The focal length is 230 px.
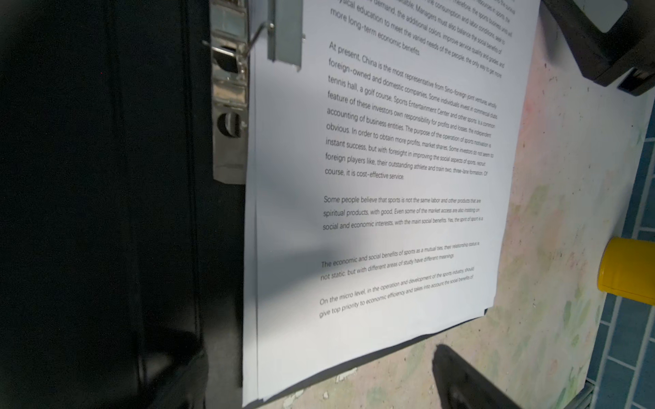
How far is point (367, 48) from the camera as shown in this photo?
0.112m

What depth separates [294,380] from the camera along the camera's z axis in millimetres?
121

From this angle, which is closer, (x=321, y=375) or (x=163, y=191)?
(x=163, y=191)

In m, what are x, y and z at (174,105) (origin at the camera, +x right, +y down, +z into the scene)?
(-0.050, -0.037, 0.078)

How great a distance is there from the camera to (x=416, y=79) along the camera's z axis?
12.9 centimetres

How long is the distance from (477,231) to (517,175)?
72 millimetres

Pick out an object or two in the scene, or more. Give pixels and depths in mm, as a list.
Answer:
- files (389, 212): 136 mm
- metal spine clip (231, 106): 87 mm
- black folder (106, 178): 73 mm

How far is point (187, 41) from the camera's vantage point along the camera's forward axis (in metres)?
0.078

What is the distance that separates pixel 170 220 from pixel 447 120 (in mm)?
162

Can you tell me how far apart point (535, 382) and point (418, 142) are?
0.393 m

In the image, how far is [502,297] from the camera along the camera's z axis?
0.750ft

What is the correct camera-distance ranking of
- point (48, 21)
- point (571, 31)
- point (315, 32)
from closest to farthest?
point (48, 21) → point (315, 32) → point (571, 31)

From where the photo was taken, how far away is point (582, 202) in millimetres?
291

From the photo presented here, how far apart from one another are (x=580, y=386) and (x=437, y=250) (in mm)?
580

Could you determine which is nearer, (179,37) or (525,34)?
(179,37)

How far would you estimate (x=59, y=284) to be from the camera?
0.071 meters

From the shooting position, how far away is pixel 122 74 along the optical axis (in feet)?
0.233

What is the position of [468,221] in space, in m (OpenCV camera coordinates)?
(0.116, 0.000, 0.176)
